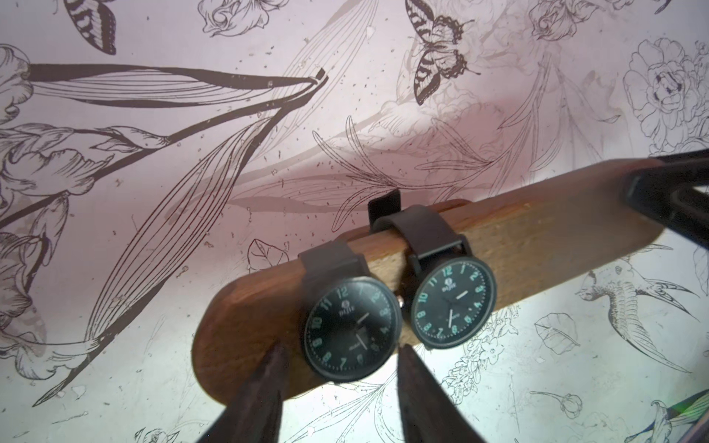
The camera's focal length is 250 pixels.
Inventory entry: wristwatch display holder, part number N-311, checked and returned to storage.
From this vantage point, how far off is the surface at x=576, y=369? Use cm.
22.0
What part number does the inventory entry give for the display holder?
The part number given is N-311.
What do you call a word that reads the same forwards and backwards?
a palindrome
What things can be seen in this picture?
two watches, a wooden holder, a patterned surface and dark gripper fingers
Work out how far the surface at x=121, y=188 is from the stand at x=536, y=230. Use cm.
24.4
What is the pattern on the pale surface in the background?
flowers, leaves, butterflies and birds
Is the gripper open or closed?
The gripper's fingers look open, with a gap between them.
